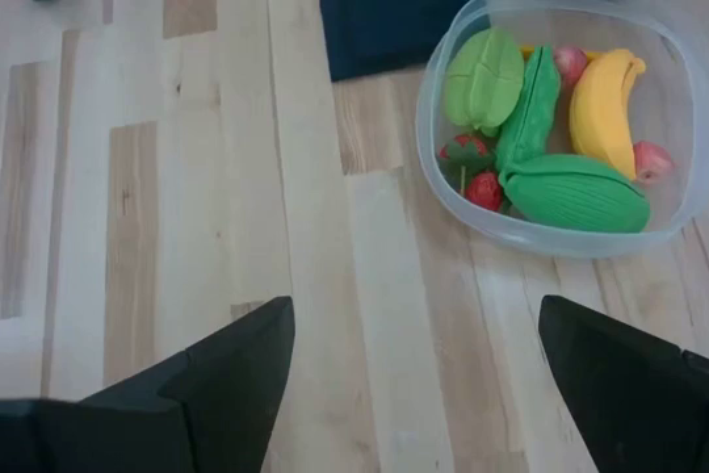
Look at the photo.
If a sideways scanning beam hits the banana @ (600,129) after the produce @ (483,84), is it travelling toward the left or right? right
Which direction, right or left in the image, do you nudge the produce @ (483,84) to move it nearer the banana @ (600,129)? right
